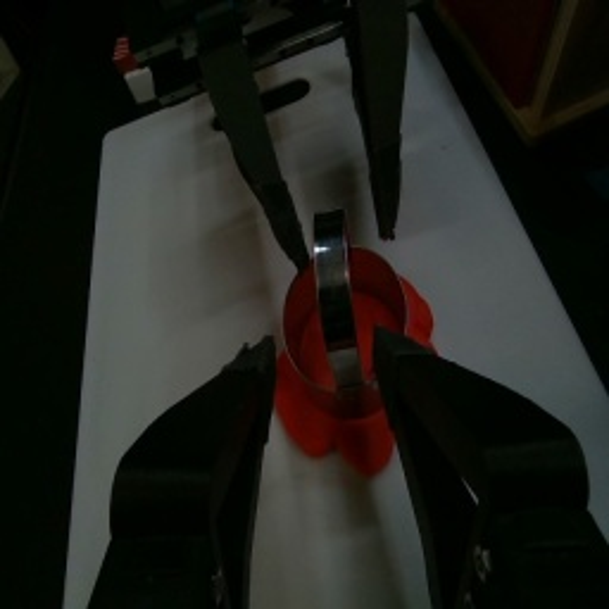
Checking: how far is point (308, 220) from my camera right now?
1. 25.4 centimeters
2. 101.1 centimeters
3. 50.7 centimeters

1.

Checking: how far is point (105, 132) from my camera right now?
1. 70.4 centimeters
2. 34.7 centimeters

2.

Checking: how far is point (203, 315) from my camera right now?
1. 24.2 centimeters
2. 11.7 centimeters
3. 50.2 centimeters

1.

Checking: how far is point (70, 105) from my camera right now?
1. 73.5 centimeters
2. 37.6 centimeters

2.

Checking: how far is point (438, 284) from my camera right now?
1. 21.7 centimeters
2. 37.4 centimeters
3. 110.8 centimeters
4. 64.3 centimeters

1.

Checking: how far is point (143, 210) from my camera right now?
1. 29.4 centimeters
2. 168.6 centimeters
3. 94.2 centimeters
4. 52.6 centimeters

1.

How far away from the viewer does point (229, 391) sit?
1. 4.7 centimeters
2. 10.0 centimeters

2.

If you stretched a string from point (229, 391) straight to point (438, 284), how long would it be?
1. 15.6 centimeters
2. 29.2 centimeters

1.

